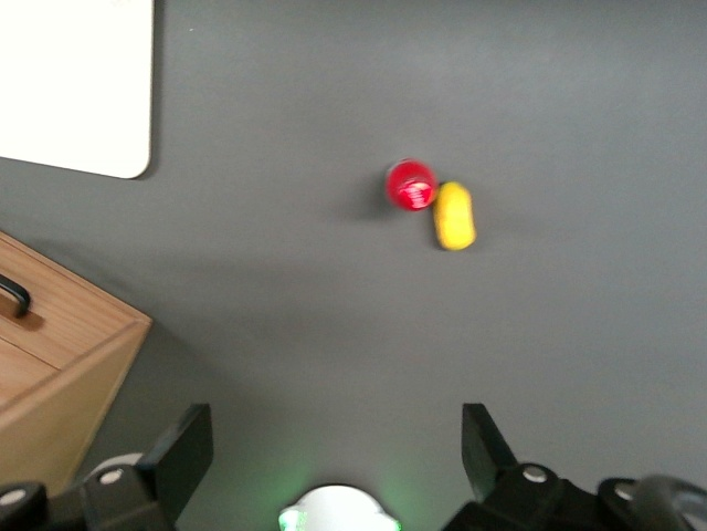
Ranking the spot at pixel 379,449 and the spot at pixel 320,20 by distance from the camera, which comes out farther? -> The spot at pixel 379,449 is further away.
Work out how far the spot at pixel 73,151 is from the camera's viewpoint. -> About 21.7 inches from the camera.
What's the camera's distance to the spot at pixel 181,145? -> I'd say 21.5 inches.
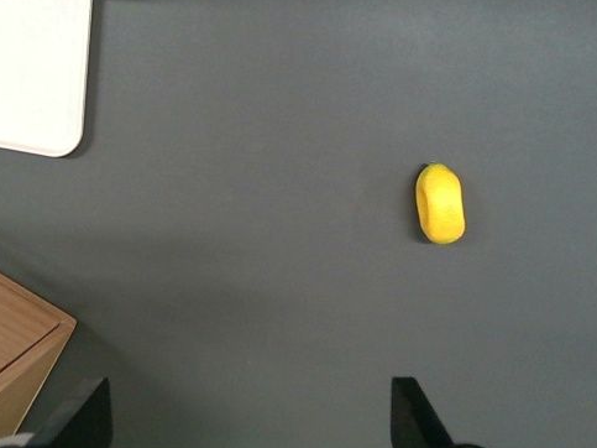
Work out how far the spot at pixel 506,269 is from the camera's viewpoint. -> About 21.8 inches from the camera.
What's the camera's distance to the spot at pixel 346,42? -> I'd say 19.6 inches.
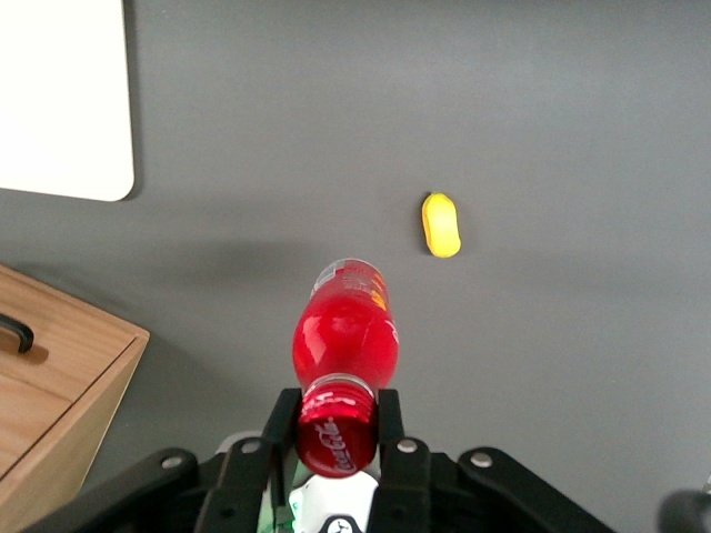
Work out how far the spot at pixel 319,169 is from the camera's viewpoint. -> About 21.6 inches from the camera.
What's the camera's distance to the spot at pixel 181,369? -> I'd say 26.0 inches.
